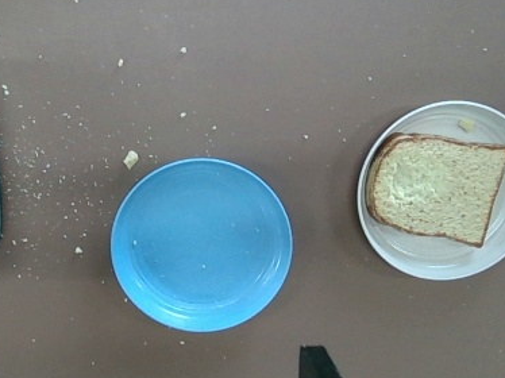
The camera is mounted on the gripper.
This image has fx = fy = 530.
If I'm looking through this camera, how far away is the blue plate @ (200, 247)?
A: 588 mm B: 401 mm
A
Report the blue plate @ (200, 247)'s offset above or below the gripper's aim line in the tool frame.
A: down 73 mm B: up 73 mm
A
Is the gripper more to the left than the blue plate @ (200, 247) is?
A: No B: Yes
B
